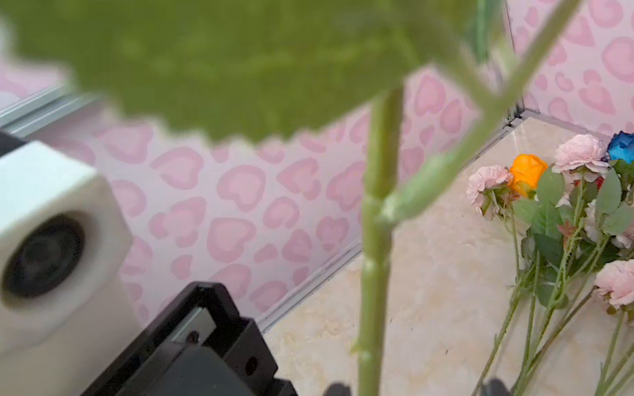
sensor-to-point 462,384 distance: 20.5 in
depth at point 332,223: 32.3 in
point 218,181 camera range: 28.0 in
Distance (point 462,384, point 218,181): 16.8 in
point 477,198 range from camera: 25.9 in
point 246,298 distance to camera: 31.7 in
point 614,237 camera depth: 20.9 in
